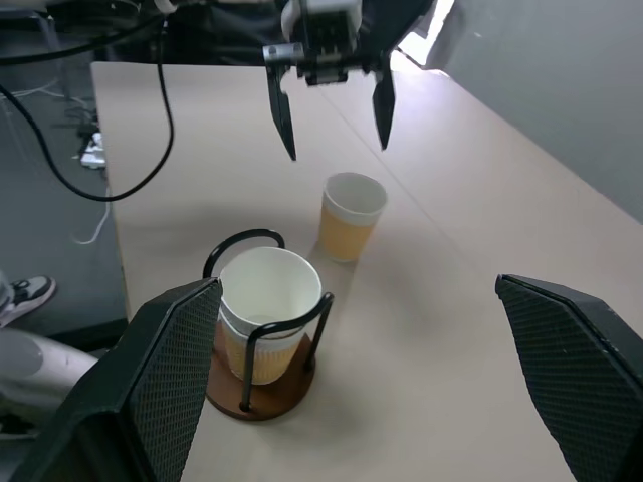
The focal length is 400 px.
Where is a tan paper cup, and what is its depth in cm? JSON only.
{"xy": [354, 201], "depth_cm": 46.4}
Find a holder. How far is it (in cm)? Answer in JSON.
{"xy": [277, 397], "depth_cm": 33.2}
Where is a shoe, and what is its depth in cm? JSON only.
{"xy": [30, 293], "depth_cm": 122.7}
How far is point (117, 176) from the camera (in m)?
0.495
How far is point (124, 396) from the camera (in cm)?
5.8
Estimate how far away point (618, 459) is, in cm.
6.5
